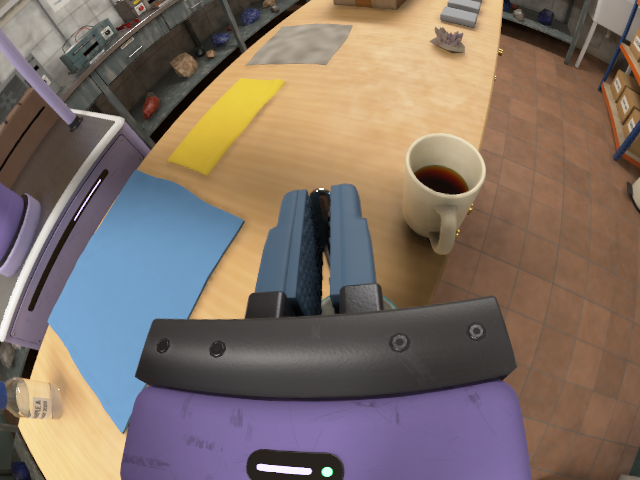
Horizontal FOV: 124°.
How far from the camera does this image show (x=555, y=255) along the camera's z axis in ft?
3.56

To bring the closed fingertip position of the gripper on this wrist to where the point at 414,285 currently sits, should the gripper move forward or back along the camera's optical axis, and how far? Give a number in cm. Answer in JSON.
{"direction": "forward", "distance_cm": 18.4}

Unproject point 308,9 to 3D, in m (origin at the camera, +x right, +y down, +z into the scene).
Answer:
(-0.033, -0.669, 0.672)

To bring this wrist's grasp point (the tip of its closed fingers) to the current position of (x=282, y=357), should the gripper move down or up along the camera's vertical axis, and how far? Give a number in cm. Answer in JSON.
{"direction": "down", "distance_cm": 3.5}

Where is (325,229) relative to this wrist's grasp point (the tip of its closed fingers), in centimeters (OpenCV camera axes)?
(0.0, 0.4, 0.1)

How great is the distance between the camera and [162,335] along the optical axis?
0.234 feet

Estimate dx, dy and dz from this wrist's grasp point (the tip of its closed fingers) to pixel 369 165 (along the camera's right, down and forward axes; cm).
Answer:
(6.5, -9.4, 26.2)

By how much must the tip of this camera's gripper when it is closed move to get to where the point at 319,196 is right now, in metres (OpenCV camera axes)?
(-0.003, -0.009, -0.013)

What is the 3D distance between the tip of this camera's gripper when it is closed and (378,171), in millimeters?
279

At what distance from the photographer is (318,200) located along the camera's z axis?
0.12 metres

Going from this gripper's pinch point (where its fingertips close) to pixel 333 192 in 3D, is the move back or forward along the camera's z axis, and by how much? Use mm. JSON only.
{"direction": "back", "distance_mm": 18}

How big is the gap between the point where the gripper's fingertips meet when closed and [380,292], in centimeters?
6.1

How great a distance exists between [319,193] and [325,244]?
0.03 m

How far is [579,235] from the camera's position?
42.79 inches

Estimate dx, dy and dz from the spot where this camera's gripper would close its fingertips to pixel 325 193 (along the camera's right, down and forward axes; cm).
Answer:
(-0.1, -1.0, -1.4)

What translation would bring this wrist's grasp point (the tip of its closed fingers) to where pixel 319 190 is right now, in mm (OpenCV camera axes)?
(-3, -11, -15)

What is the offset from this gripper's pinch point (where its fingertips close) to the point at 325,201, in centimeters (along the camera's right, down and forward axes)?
(-0.1, -0.7, -1.0)

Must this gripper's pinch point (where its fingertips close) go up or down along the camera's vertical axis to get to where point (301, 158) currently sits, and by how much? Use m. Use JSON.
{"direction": "up", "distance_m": 0.111}
